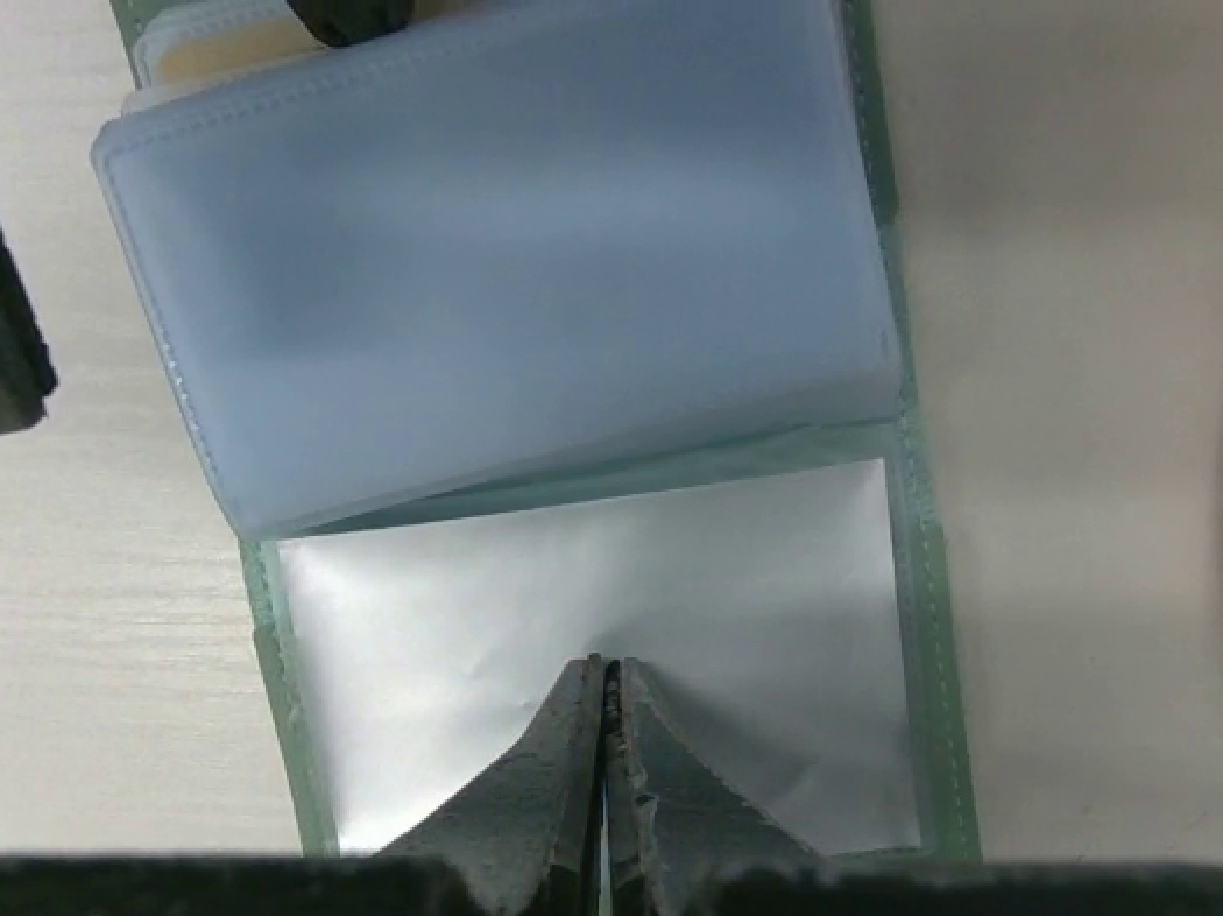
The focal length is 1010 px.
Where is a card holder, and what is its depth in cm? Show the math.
Location: (497, 231)
Opposite edges: (150, 317), (864, 179)
Span in pixels = √((864 - 150)² + (317 - 179)²) = 727 px
Actual span ≈ 9.3 cm
Depth = focal length · actual span / span in pixels = 1010 · 9.3 / 727 = 12.9 cm
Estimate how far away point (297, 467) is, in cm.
13.6
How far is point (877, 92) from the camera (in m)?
0.14
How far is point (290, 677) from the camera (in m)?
0.16
